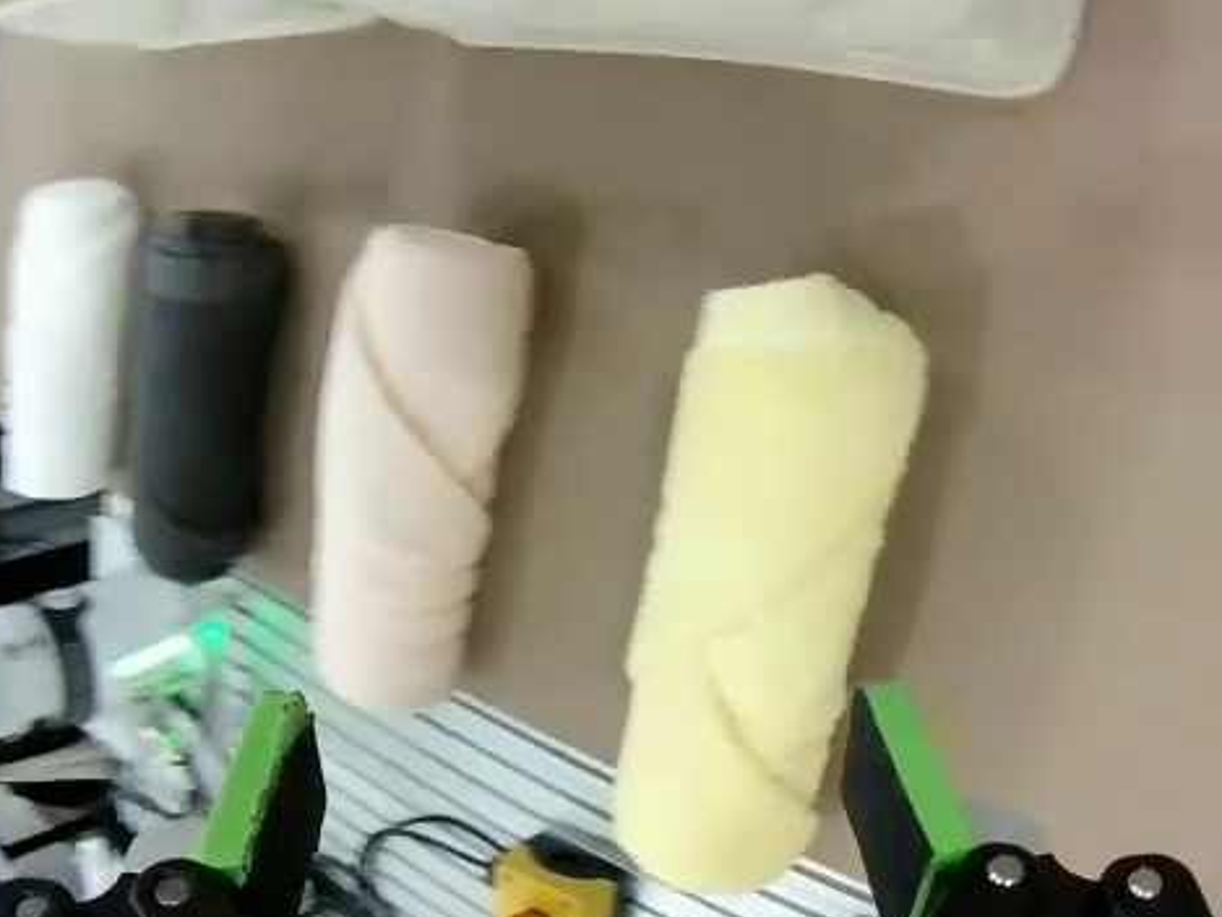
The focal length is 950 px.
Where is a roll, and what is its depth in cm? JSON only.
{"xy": [801, 389], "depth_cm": 27.2}
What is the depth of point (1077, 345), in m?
0.289
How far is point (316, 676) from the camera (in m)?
0.753
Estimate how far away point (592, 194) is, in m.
0.384
